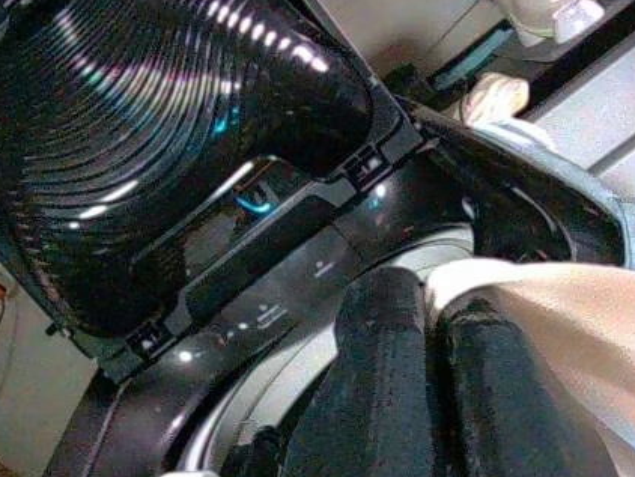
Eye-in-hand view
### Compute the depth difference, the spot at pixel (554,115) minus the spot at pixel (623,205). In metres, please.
approximately 0.580 meters

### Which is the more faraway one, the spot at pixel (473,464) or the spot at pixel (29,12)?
the spot at pixel (29,12)

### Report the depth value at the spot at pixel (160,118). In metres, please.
approximately 0.692 meters

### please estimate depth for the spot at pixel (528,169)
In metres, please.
approximately 0.462 meters

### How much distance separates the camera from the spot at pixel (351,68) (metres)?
approximately 0.694 meters

